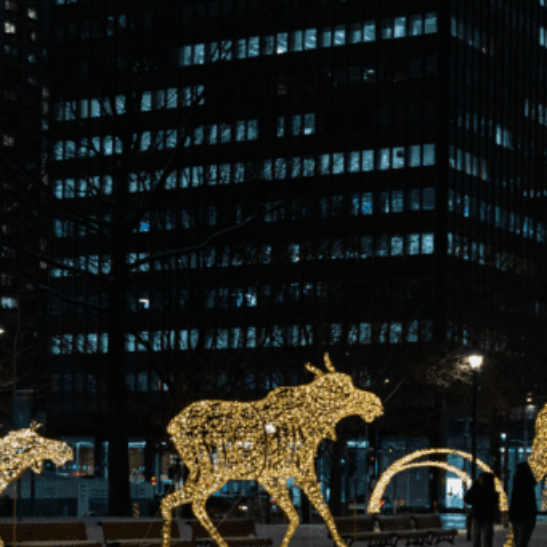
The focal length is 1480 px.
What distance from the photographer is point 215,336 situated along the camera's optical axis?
44.0m

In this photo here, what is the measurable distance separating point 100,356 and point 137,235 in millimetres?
5002

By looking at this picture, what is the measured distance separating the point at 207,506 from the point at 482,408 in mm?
10440

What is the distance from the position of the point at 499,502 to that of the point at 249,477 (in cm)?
570

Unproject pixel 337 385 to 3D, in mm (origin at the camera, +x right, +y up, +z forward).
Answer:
(1046, -1830, 24090)

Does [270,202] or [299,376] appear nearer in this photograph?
[270,202]

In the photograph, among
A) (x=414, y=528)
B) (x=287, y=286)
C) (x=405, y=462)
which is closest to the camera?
(x=405, y=462)

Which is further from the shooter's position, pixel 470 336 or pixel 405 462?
pixel 470 336

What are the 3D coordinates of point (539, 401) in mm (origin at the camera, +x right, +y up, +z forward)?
(8840, -4259, 48896)

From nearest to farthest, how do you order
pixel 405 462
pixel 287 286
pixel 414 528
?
pixel 405 462, pixel 414 528, pixel 287 286

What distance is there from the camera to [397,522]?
35817 mm

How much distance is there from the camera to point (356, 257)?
51.0 m

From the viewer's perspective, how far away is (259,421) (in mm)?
23652

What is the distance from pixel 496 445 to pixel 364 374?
983 centimetres

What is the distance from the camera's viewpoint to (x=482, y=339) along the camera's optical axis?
5318 centimetres

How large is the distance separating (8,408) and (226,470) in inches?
2085

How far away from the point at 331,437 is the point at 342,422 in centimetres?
2616

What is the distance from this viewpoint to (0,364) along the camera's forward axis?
5127 cm

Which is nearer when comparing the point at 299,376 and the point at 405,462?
the point at 405,462

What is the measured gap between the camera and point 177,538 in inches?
1249

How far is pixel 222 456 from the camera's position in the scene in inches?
922

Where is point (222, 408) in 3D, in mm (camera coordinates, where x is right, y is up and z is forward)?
(-817, -2146, 23564)

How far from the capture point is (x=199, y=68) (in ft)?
147
